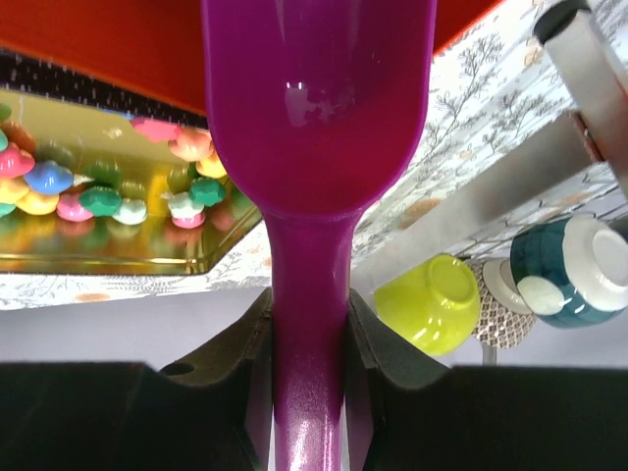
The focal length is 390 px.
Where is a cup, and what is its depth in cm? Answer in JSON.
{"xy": [567, 260], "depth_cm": 33.9}
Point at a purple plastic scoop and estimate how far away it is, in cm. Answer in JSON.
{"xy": [317, 82], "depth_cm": 9.4}
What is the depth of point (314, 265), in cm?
10.3
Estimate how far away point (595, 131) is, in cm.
17.1
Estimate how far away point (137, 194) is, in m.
0.261
